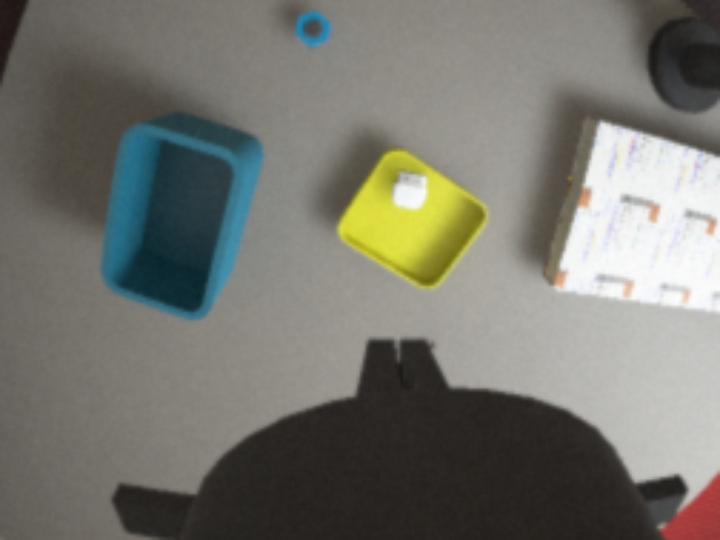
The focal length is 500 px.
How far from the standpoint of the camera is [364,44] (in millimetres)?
377

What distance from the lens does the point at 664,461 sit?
1.894 feet

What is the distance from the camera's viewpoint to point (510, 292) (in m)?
0.47

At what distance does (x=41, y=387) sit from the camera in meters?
0.53

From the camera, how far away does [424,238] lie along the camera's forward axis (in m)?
0.44

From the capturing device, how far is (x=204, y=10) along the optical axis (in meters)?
0.36

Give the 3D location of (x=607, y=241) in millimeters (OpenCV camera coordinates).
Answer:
(221, -23, 414)

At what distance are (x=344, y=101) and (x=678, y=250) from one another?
0.34m

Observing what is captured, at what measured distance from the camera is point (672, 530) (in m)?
1.69

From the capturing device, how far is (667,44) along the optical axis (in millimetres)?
350

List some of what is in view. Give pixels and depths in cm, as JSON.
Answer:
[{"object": "bin", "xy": [178, 212], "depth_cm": 43.3}, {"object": "nut", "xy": [304, 21], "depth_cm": 35.7}, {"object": "book", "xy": [655, 221], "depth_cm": 40.6}, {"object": "plug", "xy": [410, 190], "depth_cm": 41.3}]

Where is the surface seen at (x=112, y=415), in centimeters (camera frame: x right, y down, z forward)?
(-29.4, 17.9, 53.7)
